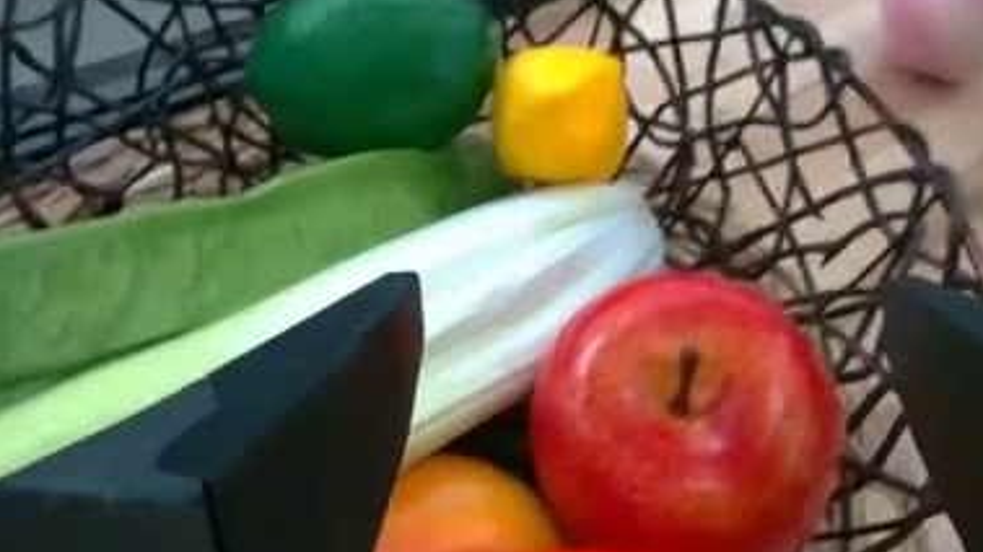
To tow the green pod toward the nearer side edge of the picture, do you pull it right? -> no
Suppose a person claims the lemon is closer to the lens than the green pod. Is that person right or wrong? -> wrong
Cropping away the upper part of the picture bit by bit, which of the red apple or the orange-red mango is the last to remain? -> the orange-red mango
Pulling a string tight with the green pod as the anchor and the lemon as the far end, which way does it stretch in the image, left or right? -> right
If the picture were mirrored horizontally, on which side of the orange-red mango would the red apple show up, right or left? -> left
